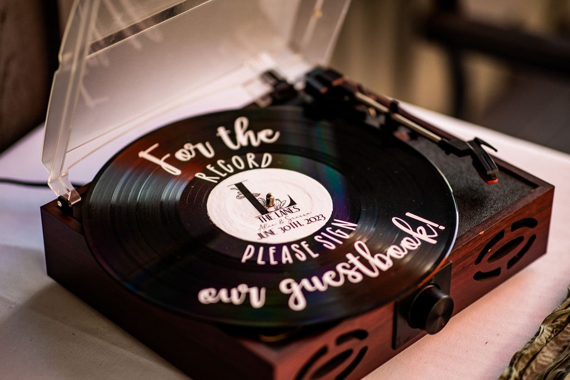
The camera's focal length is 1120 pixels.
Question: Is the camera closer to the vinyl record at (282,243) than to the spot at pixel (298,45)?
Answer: yep

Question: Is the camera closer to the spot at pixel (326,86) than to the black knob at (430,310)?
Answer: nope

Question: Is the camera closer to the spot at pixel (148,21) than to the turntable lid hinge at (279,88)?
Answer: yep

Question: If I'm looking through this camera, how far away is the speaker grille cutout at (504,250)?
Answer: roughly 92.7 cm

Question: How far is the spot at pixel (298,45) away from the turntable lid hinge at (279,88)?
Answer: roughly 6.6 cm

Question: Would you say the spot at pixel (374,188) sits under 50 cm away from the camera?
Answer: nope

